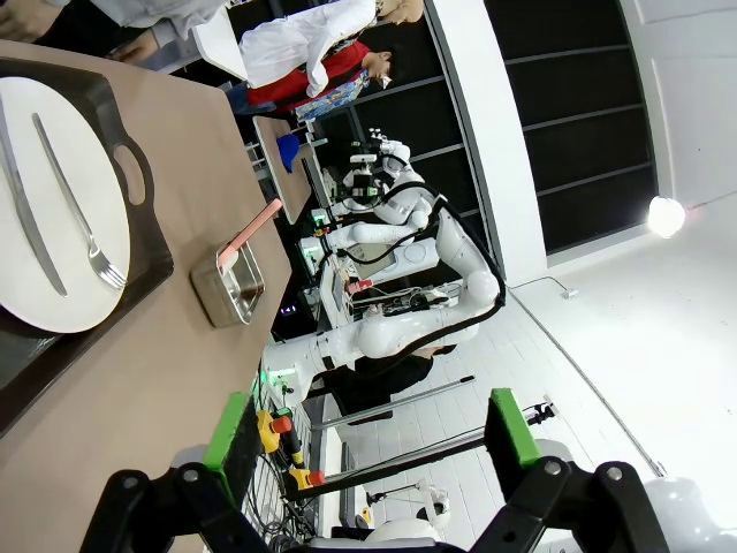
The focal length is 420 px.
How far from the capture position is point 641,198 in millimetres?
4905

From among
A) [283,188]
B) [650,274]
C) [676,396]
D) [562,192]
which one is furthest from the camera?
[562,192]

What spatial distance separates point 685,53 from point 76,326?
18.155ft

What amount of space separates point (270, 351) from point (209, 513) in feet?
3.768

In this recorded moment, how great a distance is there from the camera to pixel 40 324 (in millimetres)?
261

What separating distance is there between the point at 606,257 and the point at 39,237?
18.281 ft

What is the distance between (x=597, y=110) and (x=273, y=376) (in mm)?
5188

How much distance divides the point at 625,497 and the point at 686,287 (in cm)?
477.5

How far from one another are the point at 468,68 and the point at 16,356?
480.3cm

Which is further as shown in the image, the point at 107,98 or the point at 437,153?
the point at 437,153

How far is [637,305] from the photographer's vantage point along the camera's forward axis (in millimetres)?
3693

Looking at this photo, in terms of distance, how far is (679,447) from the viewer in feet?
7.089

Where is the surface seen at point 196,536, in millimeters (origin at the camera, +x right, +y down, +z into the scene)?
(-192, 284, 382)

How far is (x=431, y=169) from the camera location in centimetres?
467.0

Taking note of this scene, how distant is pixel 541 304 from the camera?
445.2 centimetres

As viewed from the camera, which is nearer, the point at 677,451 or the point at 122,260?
the point at 122,260

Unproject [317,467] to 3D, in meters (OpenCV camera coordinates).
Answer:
(-0.164, 0.603, 1.278)

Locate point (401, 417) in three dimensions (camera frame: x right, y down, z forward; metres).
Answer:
(0.306, 1.211, 3.634)

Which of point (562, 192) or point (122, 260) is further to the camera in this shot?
point (562, 192)

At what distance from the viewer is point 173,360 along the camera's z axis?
48.9cm

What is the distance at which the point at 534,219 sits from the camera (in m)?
4.801

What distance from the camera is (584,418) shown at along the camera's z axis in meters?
2.821

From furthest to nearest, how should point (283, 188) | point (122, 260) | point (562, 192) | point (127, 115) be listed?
point (562, 192) > point (283, 188) > point (127, 115) > point (122, 260)
